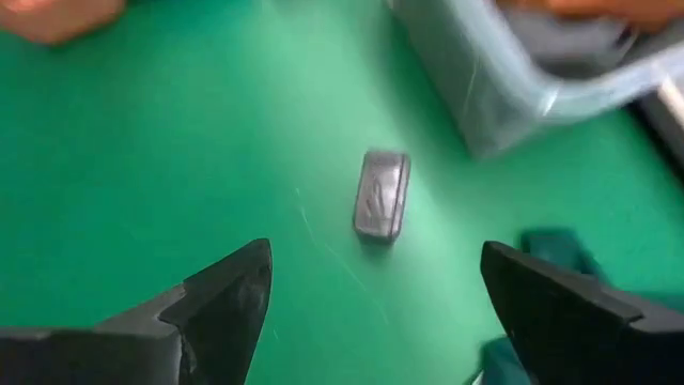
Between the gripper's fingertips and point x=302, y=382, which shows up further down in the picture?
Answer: Point x=302, y=382.
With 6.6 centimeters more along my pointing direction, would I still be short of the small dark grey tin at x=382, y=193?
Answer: Yes.
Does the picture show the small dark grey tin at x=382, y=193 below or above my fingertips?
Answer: Above.
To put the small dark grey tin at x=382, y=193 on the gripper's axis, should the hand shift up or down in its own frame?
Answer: Down.
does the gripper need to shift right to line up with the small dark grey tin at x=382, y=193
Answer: Yes.
